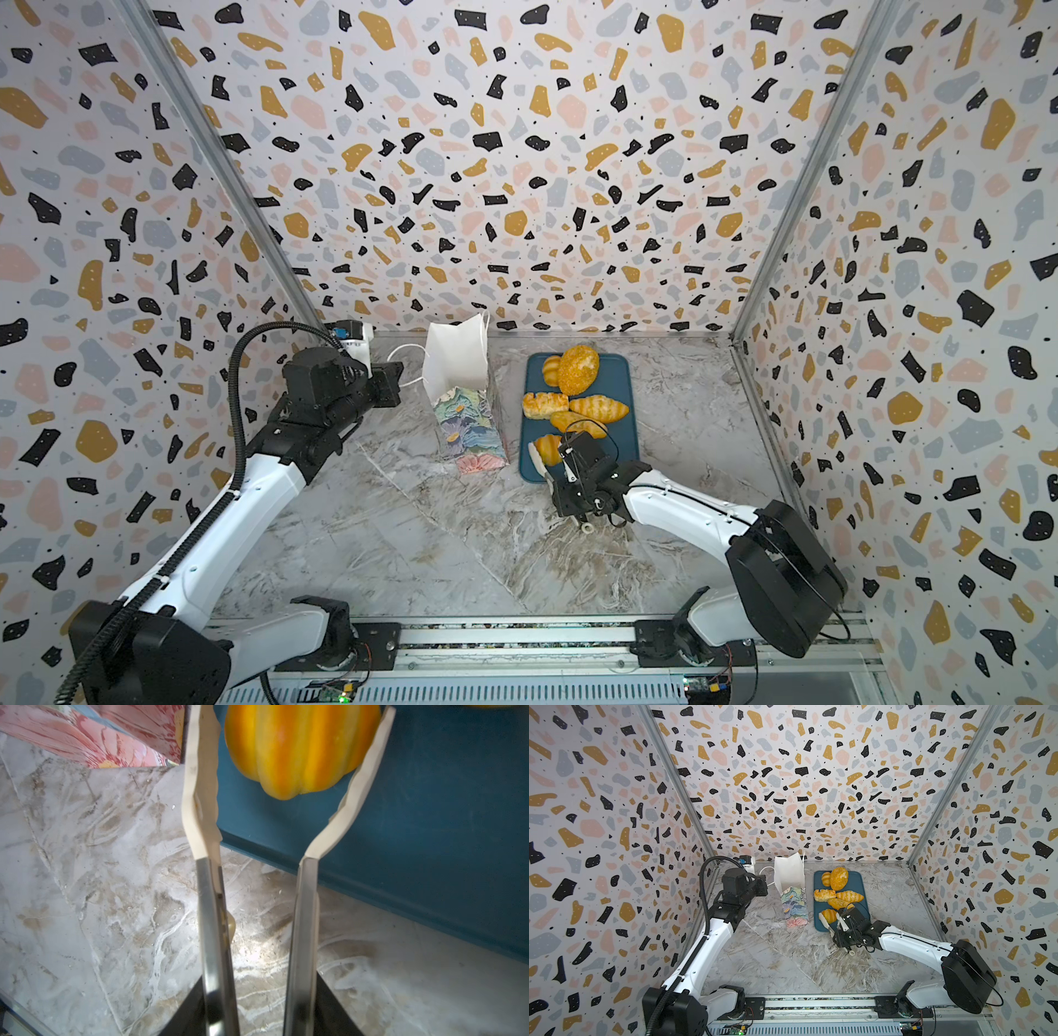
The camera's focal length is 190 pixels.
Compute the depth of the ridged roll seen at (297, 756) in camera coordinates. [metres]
Approximately 0.093 m

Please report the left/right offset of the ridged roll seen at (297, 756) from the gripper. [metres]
Right: 0.020 m

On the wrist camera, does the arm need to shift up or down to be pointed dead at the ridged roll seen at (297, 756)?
Up

